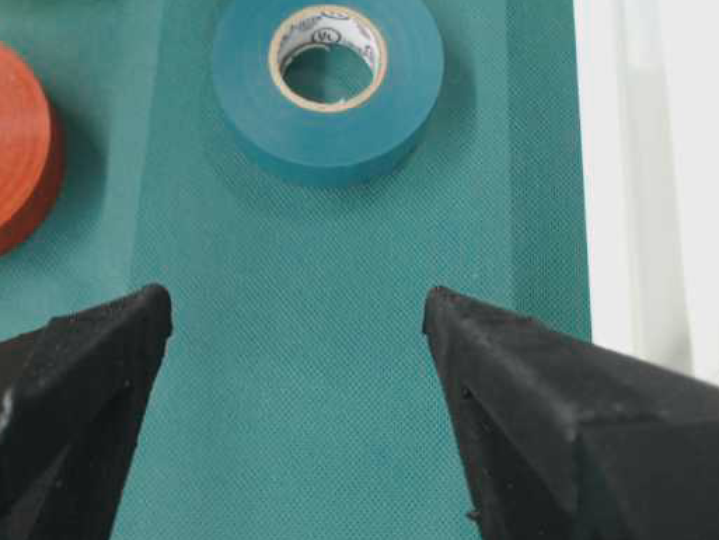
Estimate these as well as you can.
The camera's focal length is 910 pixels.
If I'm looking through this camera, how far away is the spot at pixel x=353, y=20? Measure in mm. 288 mm
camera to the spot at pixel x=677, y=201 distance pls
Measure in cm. 29.3 cm
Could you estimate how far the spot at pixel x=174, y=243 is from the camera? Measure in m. 0.283 m
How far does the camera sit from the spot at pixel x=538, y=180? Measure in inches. 11.6 in
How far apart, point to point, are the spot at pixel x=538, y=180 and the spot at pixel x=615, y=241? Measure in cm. 5.6 cm
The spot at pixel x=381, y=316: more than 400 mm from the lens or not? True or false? false
